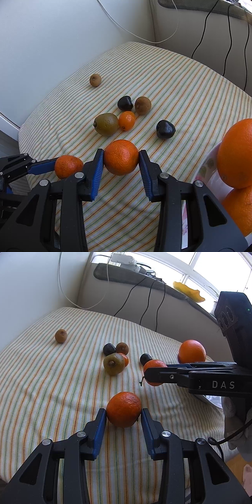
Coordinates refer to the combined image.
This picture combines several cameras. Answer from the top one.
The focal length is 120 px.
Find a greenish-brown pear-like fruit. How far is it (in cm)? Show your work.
Location: (106, 124)
Opposite edges: (97, 132), (115, 115)
Size in the image = sqrt((115 - 97)^2 + (132 - 115)^2) = 25 px
Actual size ≈ 3.3 cm
Depth = focal length * actual size / size in the image = 120 * 3.3 / 25 = 15.8 cm
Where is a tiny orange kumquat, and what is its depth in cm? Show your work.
Location: (127, 120)
Opposite edges: (127, 111), (127, 131)
Size in the image = 131 - 111 = 20 px
Actual size ≈ 2.8 cm
Depth = focal length * actual size / size in the image = 120 * 2.8 / 20 = 16.8 cm
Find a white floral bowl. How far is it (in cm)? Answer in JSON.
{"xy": [205, 166], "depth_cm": 9.4}
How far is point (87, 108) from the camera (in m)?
0.213
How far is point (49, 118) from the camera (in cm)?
22.8
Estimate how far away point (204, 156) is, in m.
0.122
